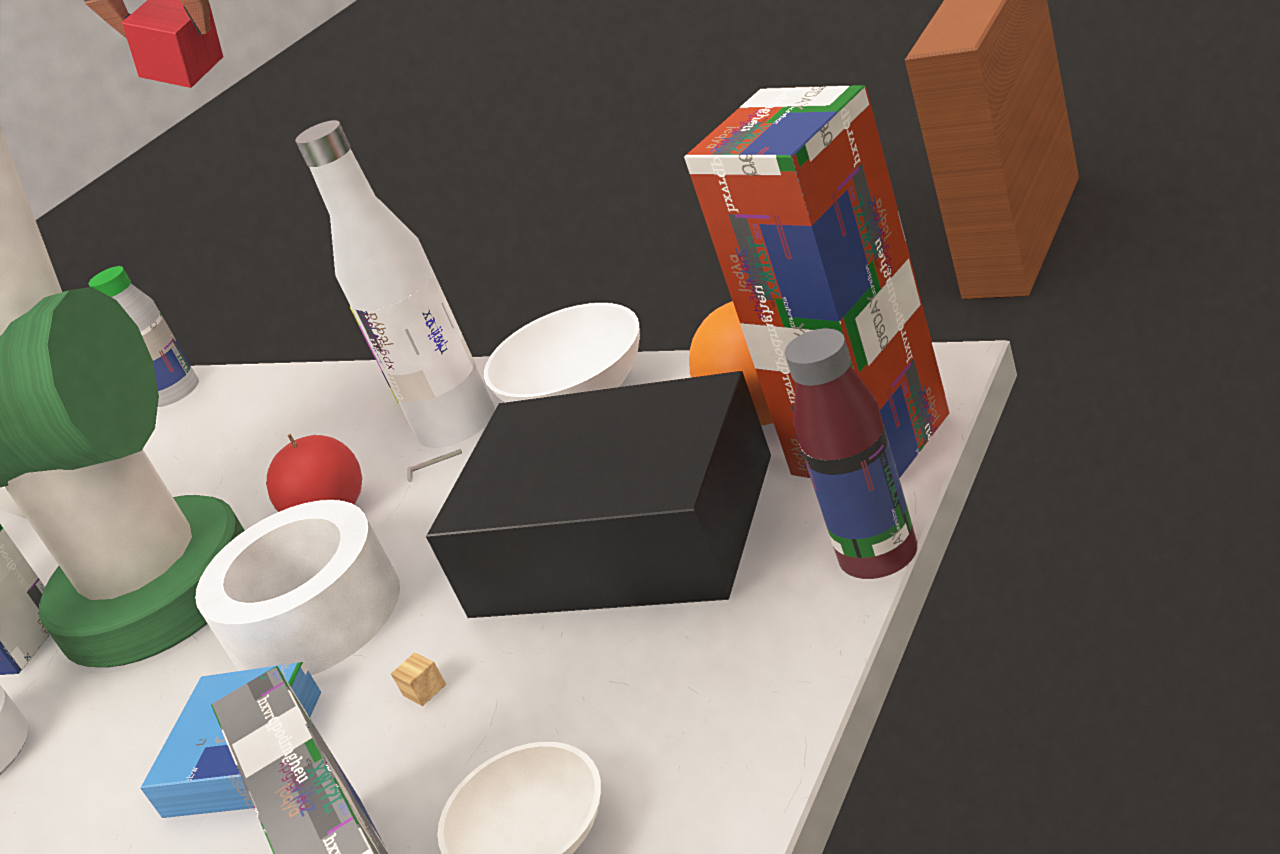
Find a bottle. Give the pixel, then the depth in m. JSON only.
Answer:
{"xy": [397, 299], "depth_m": 0.967}

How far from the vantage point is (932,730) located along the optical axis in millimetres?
1579

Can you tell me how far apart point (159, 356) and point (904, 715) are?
87.5 cm

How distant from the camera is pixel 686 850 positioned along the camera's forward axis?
2.174ft

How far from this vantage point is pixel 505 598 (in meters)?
0.838

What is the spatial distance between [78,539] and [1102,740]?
1035mm

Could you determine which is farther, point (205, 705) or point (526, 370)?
point (526, 370)

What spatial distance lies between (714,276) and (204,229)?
5.435 ft

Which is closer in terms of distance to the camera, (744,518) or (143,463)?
(744,518)

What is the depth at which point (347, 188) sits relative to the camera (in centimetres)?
94.0

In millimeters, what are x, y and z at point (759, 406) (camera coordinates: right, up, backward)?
(72, 12, -885)

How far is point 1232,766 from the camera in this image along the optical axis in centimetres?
142.0

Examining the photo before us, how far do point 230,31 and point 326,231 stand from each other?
5.534 feet

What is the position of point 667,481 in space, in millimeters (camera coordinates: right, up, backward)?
(15, -29, -790)

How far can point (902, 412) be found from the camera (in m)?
0.826

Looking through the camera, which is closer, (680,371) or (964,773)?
(680,371)

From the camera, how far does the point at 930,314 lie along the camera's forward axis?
7.426ft

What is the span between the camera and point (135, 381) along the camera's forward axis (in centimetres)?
91.3
